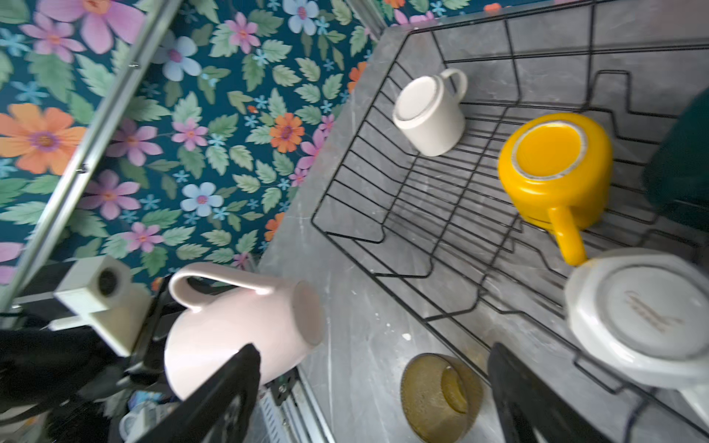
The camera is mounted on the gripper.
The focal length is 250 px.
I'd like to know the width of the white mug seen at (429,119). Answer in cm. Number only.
10.0
